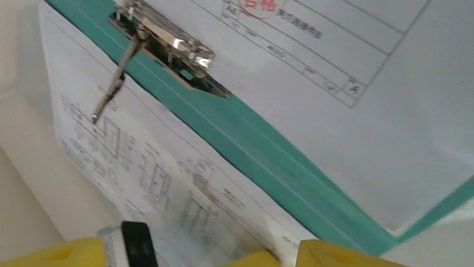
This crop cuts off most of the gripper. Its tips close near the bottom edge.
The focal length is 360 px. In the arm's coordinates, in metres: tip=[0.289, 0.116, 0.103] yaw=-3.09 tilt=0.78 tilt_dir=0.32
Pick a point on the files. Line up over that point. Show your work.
Files: pixel (361, 91)
Where the gripper would land: (353, 113)
Error right in the image ≈ 0.000 m
Error up in the image ≈ 0.011 m
Image right, in the arm's axes = (cos(yaw), sin(yaw)) = (cos(-3.09), sin(-3.09)) = (-0.999, -0.052)
Image up, in the arm's axes = (-sin(yaw), cos(yaw)) = (0.052, -0.999)
Move = error right × image right + error up × image up = 0.000 × (-0.999, -0.052) + 0.011 × (0.052, -0.999) = (0.001, -0.011) m
New position = tip + move = (0.289, 0.116) + (0.001, -0.011) = (0.290, 0.105) m
Distance to move = √(0.001² + (-0.011)²) = 0.011 m
Lined up already (within 0.02 m)? 0.011 < 0.02, so yes
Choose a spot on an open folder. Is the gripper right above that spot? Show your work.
Open folder: pixel (271, 143)
Where the gripper would land: (353, 113)
Error right in the image ≈ -0.036 m
Error up in the image ≈ -0.037 m
Image right, in the arm's axes = (cos(yaw), sin(yaw)) = (cos(-3.09), sin(-3.09)) = (-0.999, -0.052)
Image up, in the arm's axes = (-sin(yaw), cos(yaw)) = (0.052, -0.999)
Move = error right × image right + error up × image up = -0.036 × (-0.999, -0.052) + (-0.037) × (0.052, -0.999) = (0.034, 0.039) m
New position = tip + move = (0.289, 0.116) + (0.034, 0.039) = (0.323, 0.155) m
Distance to move = √(0.034² + 0.039²) = 0.052 m
Lined up (within 0.02 m)? 0.052 ≥ 0.02, so no
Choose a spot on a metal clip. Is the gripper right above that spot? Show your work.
Metal clip: pixel (166, 45)
Where the gripper would land: (353, 113)
Error right in the image ≈ -0.112 m
Error up in the image ≈ -0.005 m (measured in the arm's xy plane; from this camera angle, the point appears above the landing spot)
Image right, in the arm's axes = (cos(yaw), sin(yaw)) = (cos(-3.09), sin(-3.09)) = (-0.999, -0.052)
Image up, in the arm's axes = (-sin(yaw), cos(yaw)) = (0.052, -0.999)
Move = error right × image right + error up × image up = -0.112 × (-0.999, -0.052) + (-0.005) × (0.052, -0.999) = (0.112, 0.011) m
New position = tip + move = (0.289, 0.116) + (0.112, 0.011) = (0.401, 0.127) m
Distance to move = √(0.112² + 0.011²) = 0.113 m
Lined up (within 0.02 m)? 0.113 ≥ 0.02, so no
